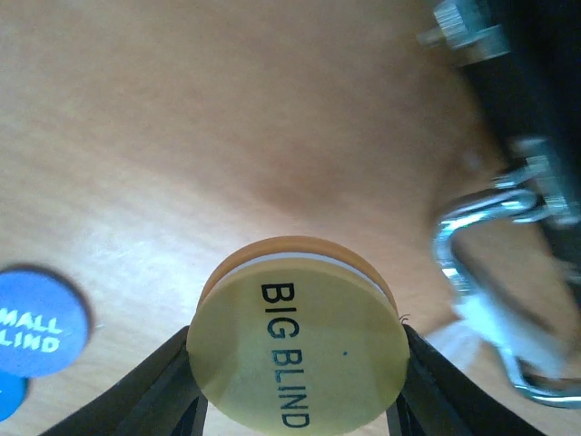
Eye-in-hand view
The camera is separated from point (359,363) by 8 centimeters.
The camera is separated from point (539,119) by 10 centimeters.
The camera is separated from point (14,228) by 14 centimeters.
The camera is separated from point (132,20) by 12 centimeters.
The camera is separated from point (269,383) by 8 centimeters.
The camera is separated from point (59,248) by 14 centimeters.
